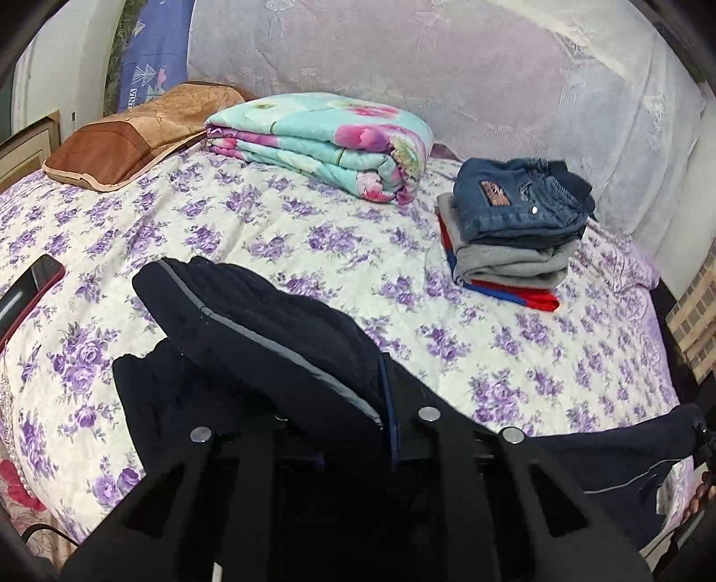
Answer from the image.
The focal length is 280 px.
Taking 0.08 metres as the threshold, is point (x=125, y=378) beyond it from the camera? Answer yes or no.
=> Yes.
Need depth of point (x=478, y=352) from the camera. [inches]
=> 11.0 inches.
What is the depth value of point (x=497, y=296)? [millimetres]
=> 370 millimetres.
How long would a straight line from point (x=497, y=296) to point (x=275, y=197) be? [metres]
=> 0.356 metres.
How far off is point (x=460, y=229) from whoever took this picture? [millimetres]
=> 369 millimetres.
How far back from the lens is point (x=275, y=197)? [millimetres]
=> 372 millimetres.
